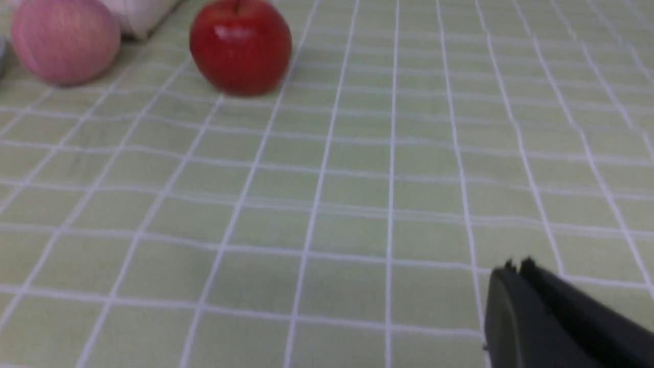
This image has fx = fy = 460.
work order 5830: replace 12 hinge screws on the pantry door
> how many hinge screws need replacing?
12 screws
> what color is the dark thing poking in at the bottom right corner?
it's black.
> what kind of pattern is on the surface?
a grid of pale lines
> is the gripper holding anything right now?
no, it doesn't look like it's holding anything.
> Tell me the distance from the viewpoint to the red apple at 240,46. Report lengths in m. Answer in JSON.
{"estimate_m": 0.348}
